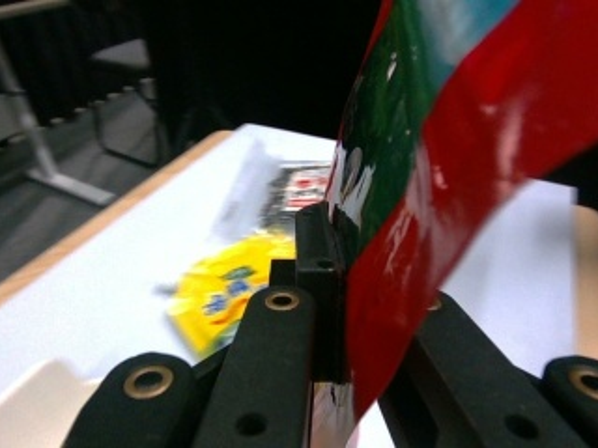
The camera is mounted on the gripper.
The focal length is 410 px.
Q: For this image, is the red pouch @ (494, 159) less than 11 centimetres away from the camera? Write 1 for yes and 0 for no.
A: 1
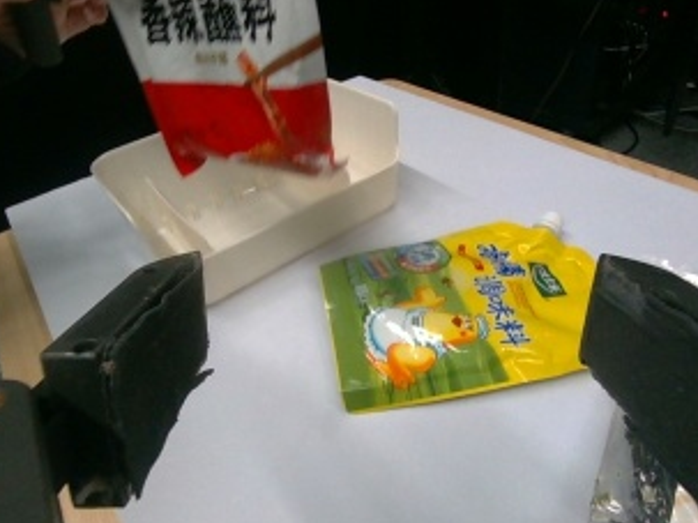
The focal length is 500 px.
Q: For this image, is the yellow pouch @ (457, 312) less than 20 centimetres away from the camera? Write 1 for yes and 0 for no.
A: 0
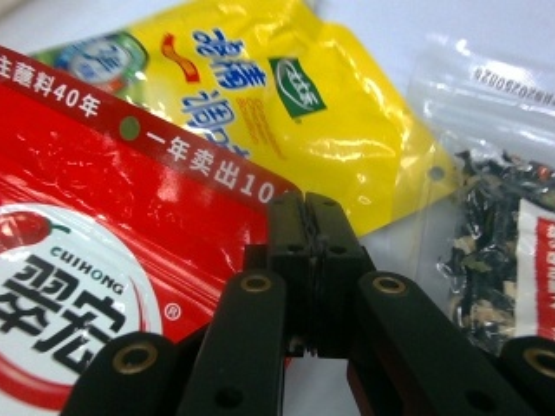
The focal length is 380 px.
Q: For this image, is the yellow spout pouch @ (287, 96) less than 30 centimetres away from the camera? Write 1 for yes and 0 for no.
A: 1
